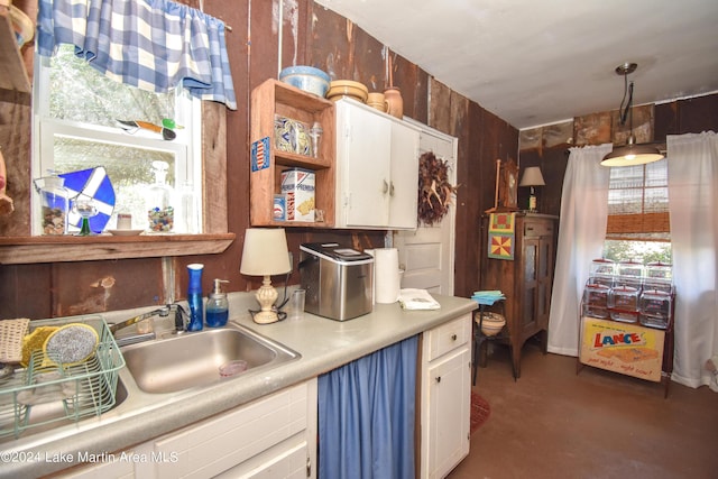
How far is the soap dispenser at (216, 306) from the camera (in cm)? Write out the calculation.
Opposite edges: (217, 278), (216, 327)
Physical size ≈ 19.6 cm
Apparent size = √((217 - 216)² + (327 - 278)²) = 49 px
Focal length ≈ 330 px
Distance = focal length · physical size / apparent size = 330 · 19.6 / 49 = 132.0 cm
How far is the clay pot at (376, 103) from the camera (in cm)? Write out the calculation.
Opposite edges: (366, 103), (387, 103)
Physical size ≈ 11.0 cm
Apparent size = 387 - 366 = 21 px
Distance = focal length · physical size / apparent size = 330 · 11.0 / 21 = 172.9 cm
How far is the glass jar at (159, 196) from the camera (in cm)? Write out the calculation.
Opposite edges: (155, 160), (161, 233)
Physical size ≈ 29.7 cm
Apparent size = √((161 - 155)² + (233 - 160)²) = 73 px
Distance = focal length · physical size / apparent size = 330 · 29.7 / 73 = 134.3 cm
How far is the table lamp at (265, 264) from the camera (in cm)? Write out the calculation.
Opposite edges: (266, 228), (264, 324)
Physical size ≈ 39.1 cm
Apparent size = √((266 - 264)² + (324 - 228)²) = 96 px
Distance = focal length · physical size / apparent size = 330 · 39.1 / 96 = 134.4 cm
